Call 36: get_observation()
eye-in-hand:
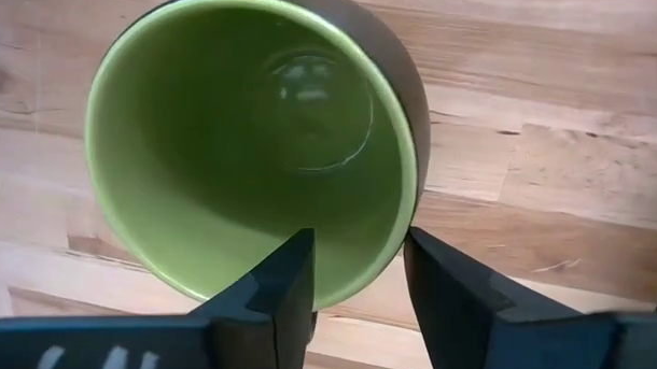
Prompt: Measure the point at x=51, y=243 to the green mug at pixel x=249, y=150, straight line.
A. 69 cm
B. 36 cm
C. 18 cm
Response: C. 18 cm

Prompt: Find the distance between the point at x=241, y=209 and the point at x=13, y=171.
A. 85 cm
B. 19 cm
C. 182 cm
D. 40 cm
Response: B. 19 cm

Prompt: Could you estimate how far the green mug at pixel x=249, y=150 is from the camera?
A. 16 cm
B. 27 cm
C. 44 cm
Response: A. 16 cm

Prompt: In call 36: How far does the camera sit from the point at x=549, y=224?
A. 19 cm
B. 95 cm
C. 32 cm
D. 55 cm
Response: A. 19 cm

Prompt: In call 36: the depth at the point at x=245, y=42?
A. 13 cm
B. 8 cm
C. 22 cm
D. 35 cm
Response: A. 13 cm

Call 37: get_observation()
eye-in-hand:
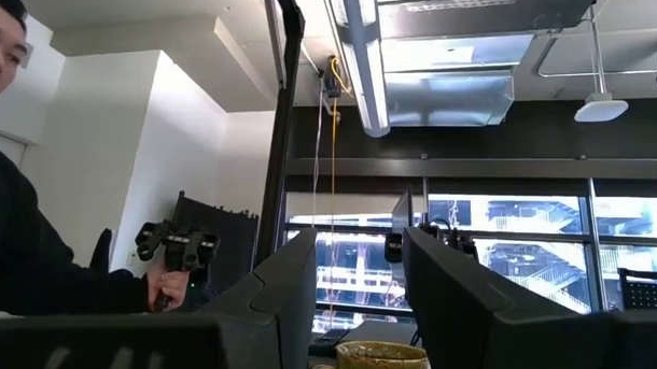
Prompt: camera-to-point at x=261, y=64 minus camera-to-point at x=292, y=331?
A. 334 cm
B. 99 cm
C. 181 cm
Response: A. 334 cm

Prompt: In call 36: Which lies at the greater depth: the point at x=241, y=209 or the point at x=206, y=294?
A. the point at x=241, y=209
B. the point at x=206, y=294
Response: A. the point at x=241, y=209

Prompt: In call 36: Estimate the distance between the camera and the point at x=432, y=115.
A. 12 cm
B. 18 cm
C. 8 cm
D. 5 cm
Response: B. 18 cm

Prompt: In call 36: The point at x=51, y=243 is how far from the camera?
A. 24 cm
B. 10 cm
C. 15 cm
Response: A. 24 cm

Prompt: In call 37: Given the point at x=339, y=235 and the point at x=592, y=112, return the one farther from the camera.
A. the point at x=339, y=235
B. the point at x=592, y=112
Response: A. the point at x=339, y=235

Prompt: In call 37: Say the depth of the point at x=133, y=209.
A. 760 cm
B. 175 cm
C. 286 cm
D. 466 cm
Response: C. 286 cm

